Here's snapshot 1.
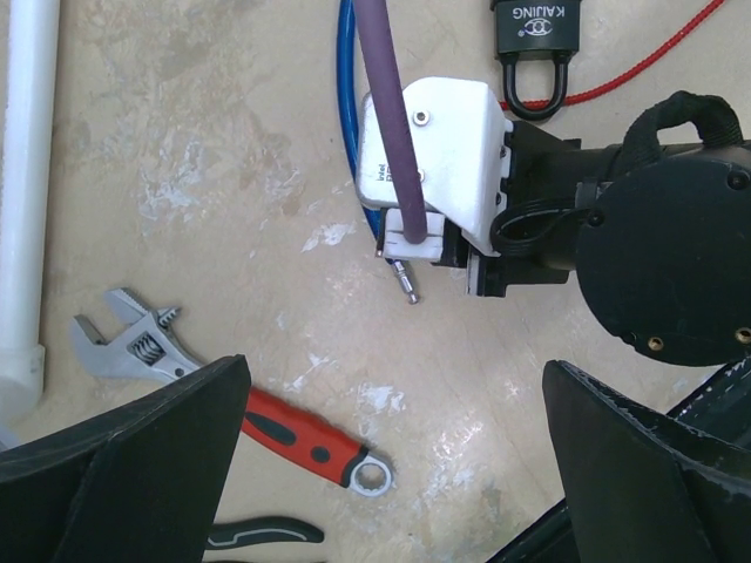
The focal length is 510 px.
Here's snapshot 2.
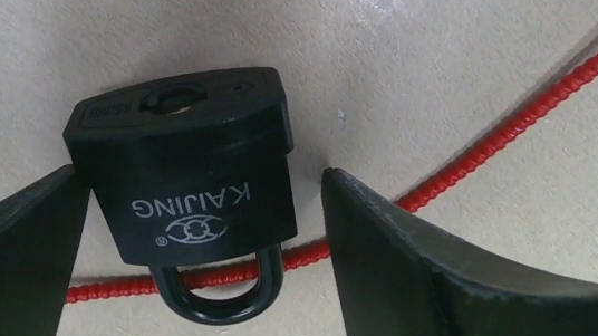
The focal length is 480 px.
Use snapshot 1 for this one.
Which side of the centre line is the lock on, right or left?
right
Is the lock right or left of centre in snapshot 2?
left
